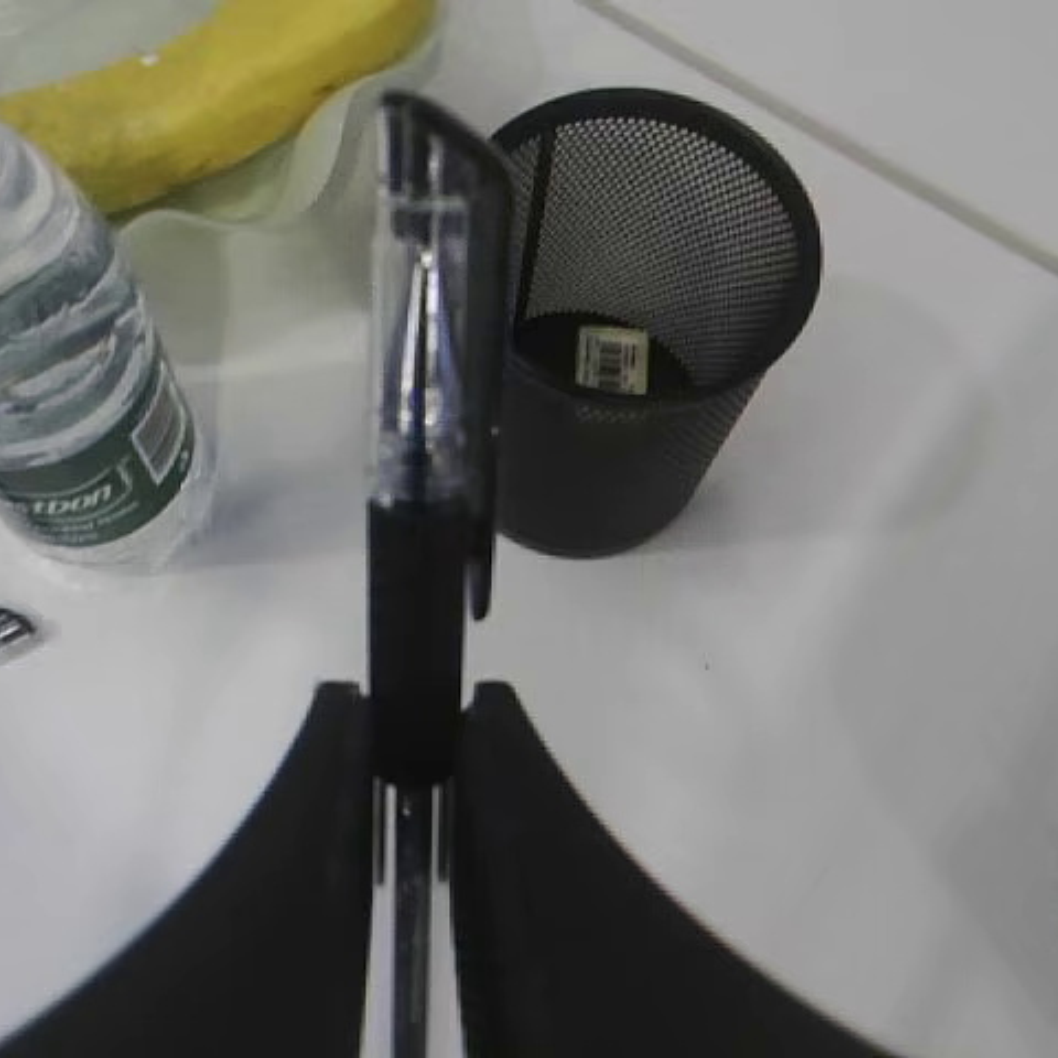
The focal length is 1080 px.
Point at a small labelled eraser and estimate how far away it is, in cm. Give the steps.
Position in the image: (613, 355)
Edge pixels: (575, 357), (648, 363)
Span in pixels = √((648 - 575)² + (363 - 357)²) = 73 px
Real span ≈ 2.2 cm
Distance = focal length · real span / span in pixels = 1080 · 2.2 / 73 = 32.5 cm
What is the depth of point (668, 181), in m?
0.28
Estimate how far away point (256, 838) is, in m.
0.09
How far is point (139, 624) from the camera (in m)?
0.32
